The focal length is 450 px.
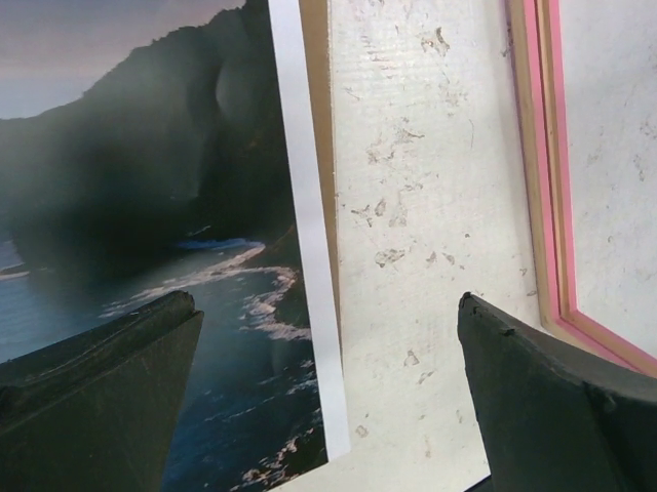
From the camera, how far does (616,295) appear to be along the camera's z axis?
1.341ft

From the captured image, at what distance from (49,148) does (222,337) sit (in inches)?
4.68

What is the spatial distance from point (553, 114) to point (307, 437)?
270 millimetres

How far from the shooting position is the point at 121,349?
99 millimetres

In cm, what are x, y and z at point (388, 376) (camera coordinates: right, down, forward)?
(4.1, 8.9, 30.1)

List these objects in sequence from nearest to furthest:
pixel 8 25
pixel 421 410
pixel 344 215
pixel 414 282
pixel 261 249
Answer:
pixel 8 25, pixel 261 249, pixel 344 215, pixel 414 282, pixel 421 410

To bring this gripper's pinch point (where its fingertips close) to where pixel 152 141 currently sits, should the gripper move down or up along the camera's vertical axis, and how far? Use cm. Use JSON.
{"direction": "up", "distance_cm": 6.6}

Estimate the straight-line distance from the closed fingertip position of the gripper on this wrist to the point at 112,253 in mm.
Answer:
114

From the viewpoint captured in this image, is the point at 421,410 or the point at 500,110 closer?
the point at 500,110

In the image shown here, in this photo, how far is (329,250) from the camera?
0.842 ft

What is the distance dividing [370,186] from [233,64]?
0.100m

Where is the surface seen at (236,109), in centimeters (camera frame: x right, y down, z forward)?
(-4.4, -6.7, 21.8)

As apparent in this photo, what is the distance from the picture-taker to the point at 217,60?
0.209 m

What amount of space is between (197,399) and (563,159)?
28.6 centimetres

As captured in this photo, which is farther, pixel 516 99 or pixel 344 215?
pixel 516 99

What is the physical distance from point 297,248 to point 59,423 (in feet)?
0.571

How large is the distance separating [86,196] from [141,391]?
121 millimetres

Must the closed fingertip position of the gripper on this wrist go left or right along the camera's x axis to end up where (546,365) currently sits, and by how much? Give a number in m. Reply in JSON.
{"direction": "right", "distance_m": 0.043}

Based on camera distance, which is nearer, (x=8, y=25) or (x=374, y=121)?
(x=8, y=25)

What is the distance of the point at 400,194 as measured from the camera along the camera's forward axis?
10.85 inches

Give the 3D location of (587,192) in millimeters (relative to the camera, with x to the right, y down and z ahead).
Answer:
(214, -44, 358)

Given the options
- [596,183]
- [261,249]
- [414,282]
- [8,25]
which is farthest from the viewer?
[596,183]

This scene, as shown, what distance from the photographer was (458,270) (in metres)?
0.310

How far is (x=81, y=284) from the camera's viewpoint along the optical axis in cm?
20.2

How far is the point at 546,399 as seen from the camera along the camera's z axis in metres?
0.082

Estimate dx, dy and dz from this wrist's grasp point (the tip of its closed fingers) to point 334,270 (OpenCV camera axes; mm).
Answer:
(5, -5, 112)

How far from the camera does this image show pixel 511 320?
11.3cm
